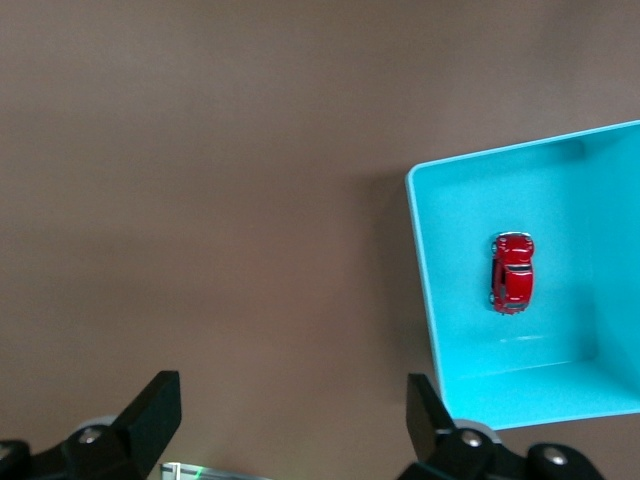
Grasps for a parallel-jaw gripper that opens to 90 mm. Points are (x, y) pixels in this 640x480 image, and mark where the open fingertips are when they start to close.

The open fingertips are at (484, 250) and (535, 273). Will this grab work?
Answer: Yes

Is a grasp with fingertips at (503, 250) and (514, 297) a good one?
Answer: No

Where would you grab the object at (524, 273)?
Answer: [[483, 276], [535, 272]]

